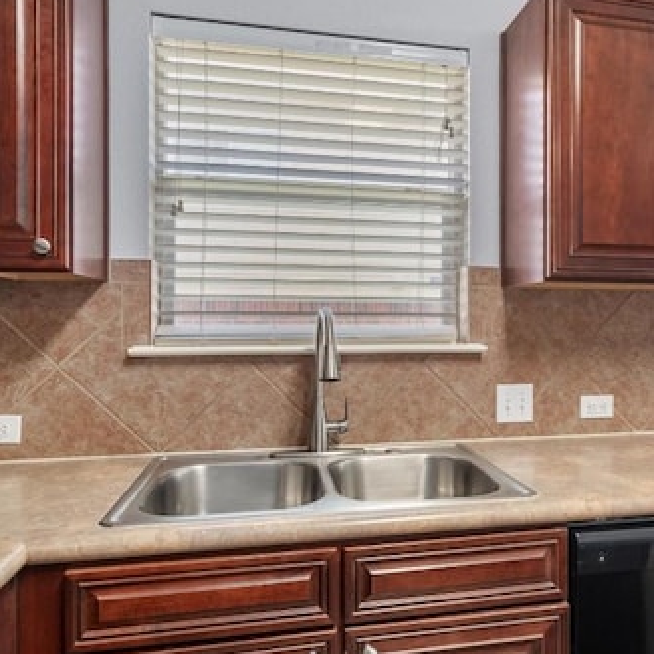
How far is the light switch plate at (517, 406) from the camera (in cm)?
207.0
